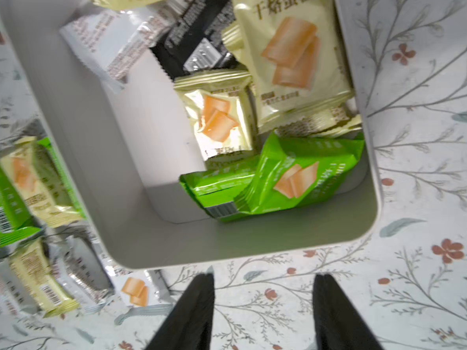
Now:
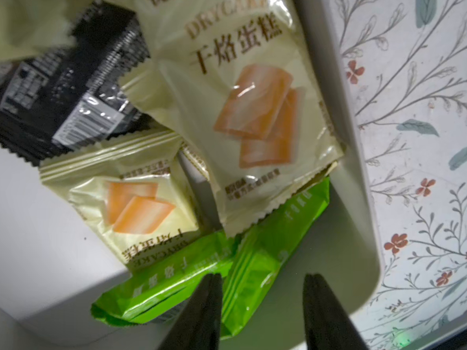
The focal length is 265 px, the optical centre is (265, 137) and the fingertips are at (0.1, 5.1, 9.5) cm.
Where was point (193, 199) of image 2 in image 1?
[253, 127]
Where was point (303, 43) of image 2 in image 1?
[330, 7]
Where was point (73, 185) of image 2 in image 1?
[186, 92]
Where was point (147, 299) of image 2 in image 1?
[210, 184]
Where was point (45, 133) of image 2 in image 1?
[181, 62]
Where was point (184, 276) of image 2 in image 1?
[235, 175]
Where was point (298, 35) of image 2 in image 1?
[327, 1]
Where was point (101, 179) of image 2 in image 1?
[201, 91]
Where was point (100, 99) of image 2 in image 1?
[211, 44]
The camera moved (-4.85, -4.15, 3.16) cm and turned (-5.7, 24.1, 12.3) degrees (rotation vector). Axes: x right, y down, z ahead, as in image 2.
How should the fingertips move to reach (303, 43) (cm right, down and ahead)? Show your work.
In image 1: (330, 7)
Lens distortion: small
Corrected for the turn = (330, 7) rotated by (5.7, -24.1, -12.3) degrees = (184, -28)
Disparity in x = 184 - 303 = -119 px
Pixels from centre = 184 - 265 = -81 px
Depth = (focal length * move right - pixels from centre * move ahead) / disparity = (265 * (-4.85) - (-81) * 3.16) / (-119) = (-1285.25 - (-255.96)) / (-119) = -1029.29 / (-119) = 8.6 cm
Right of the camera ~ 1.2 cm
Down from the camera ~ -2.9 cm
From the fingertips = (right, down, depth) - fingertips = (1.2, -2.9, 8.6) - (0.1, 5.1, 9.5) = (1.1, -8.0, -0.9) cm
Would closing now pinch that exact spot? no
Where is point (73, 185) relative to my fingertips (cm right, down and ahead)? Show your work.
In image 1: (186, 92)
Lens distortion: small
Corrected for the turn = (186, 92) rotated by (5.7, -24.1, -12.3) degrees = (19, 86)
Disparity in y = 86 - 185 = -99 px
Pixels from centre = 86 - 137 = -51 px
Depth = (focal length * move down - pixels from centre * move ahead) / disparity = (265 * (-4.15) - (-51) * 3.16) / (-99) = (-1099.75 - (-161.16)) / (-99) = -938.59 / (-99) = 9.5 cm
Right of the camera = (x - centre x) * depth / focal length = (73 - 265) * 9.5 / 265 = -6.9 cm
Down from the camera = (y - centre y) * depth / focal length = (185 - 137) * 9.5 / 265 = 1.7 cm
From the fingertips = (right, down, depth) - fingertips = (-6.9, 1.7, 9.5) - (0.1, 5.1, 9.5) = (-7.0, -3.4, 0.0) cm
Would closing now pinch that exact spot? no
